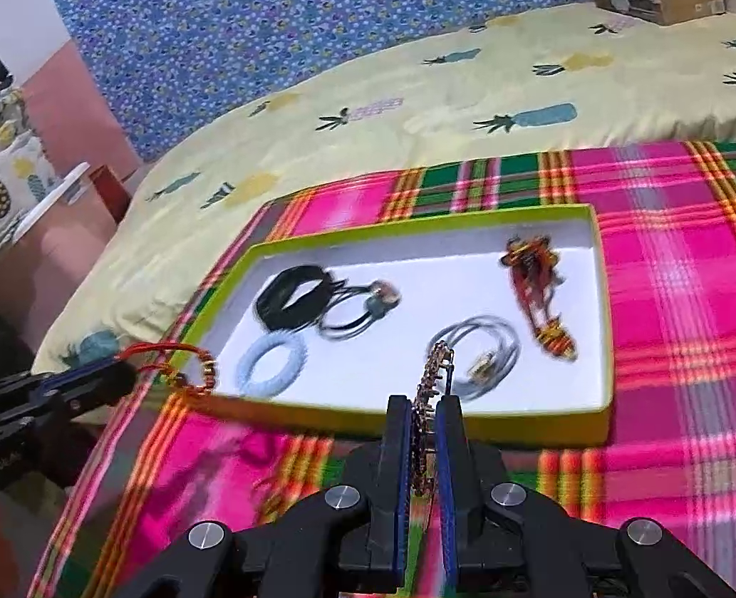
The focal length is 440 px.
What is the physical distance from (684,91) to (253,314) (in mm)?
732

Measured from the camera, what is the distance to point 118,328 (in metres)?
0.621

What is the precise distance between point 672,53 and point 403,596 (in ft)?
3.483

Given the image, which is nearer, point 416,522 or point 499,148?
point 416,522

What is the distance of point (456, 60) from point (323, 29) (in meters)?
0.486

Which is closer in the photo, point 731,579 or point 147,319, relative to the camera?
point 731,579

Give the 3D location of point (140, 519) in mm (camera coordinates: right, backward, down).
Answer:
(-157, -239, 146)

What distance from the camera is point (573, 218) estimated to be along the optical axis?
257 mm

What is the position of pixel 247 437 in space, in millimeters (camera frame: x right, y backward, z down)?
(-78, -261, 87)

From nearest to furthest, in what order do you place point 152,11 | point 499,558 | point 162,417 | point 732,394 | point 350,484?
point 499,558 < point 350,484 < point 732,394 < point 162,417 < point 152,11

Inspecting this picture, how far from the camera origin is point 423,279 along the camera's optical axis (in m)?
0.306

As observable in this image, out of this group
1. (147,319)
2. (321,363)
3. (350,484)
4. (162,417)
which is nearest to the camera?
(350,484)

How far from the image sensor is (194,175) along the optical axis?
1041 mm

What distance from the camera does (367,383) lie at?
0.839 feet

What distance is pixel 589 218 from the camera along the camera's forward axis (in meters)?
0.250

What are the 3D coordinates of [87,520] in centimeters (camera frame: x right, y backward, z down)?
(-21.8, -25.1, 16.4)

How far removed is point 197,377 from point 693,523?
324 mm

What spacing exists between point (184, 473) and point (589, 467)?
242 millimetres

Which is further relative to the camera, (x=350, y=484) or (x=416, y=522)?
(x=416, y=522)

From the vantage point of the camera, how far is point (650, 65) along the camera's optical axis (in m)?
0.651

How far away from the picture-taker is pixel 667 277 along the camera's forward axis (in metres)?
0.222

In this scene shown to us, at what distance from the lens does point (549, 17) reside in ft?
3.591

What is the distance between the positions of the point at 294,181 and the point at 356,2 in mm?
853
